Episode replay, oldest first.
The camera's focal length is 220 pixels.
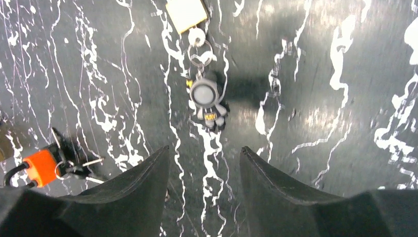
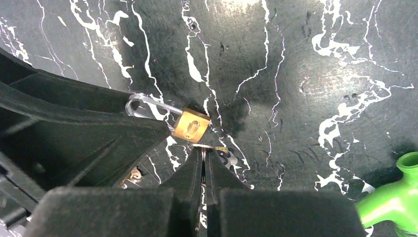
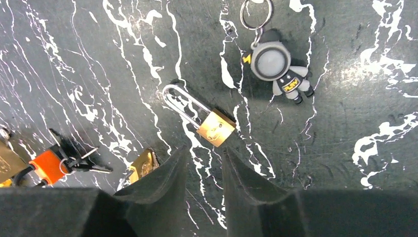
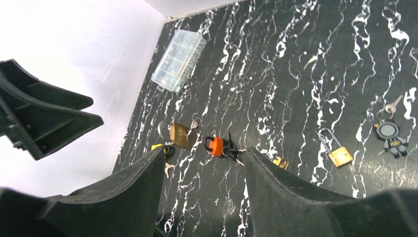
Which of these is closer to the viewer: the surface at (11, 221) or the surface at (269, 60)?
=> Comparing the surface at (11, 221) and the surface at (269, 60), the smaller distance from the camera belongs to the surface at (11, 221).
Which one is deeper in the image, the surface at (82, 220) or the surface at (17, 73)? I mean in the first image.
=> Of the two, the surface at (17, 73) and the surface at (82, 220), the farther is the surface at (17, 73).
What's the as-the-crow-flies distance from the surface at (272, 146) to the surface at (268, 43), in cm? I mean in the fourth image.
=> Straight-line distance, the surface at (272, 146) to the surface at (268, 43): 26.5 centimeters.
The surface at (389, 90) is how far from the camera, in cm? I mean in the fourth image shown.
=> Seen from the camera, the surface at (389, 90) lies at a depth of 37.4 centimeters.
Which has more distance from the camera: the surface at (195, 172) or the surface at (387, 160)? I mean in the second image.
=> Out of the surface at (387, 160) and the surface at (195, 172), the one further from the camera is the surface at (387, 160).
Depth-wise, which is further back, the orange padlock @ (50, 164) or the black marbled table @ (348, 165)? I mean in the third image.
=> Comparing the orange padlock @ (50, 164) with the black marbled table @ (348, 165), the object at greater depth is the orange padlock.
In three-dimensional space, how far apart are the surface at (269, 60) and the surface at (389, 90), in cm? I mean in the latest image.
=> The vector from the surface at (269, 60) to the surface at (389, 90) has a length of 25.3 centimeters.
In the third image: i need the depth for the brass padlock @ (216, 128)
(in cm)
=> In camera coordinates, the brass padlock @ (216, 128) has a depth of 20.0 centimeters.
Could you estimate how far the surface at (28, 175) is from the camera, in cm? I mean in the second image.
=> Along the camera's viewing axis, the surface at (28, 175) is 10.0 centimeters out.
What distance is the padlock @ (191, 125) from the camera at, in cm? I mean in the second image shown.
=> Measured from the camera, the padlock @ (191, 125) is 20.1 centimeters away.
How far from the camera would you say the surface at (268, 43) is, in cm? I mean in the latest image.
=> The distance from the camera to the surface at (268, 43) is 56.5 centimeters.
